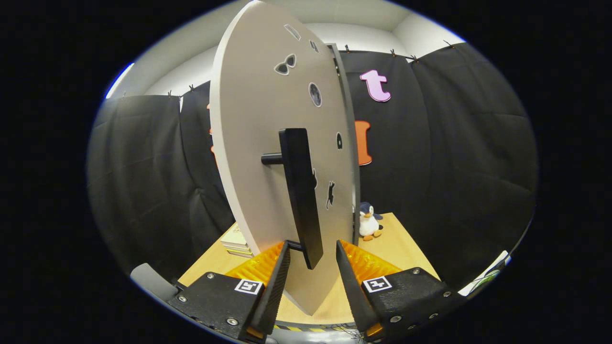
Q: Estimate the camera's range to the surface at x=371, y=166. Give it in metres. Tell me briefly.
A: Along the camera's viewing axis, the surface at x=371, y=166 is 0.874 m out.
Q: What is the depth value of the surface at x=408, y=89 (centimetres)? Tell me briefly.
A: Relative to the camera, the surface at x=408, y=89 sits at a depth of 66.3 cm.
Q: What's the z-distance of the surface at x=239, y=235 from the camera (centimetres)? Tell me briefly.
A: The distance from the camera to the surface at x=239, y=235 is 64.7 cm.
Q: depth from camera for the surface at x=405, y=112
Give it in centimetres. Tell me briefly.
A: The surface at x=405, y=112 sits 72.2 cm from the camera.
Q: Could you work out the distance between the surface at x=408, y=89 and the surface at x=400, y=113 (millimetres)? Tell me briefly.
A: The distance separating the surface at x=408, y=89 and the surface at x=400, y=113 is roughly 209 mm.
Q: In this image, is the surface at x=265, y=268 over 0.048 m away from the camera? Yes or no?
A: Yes
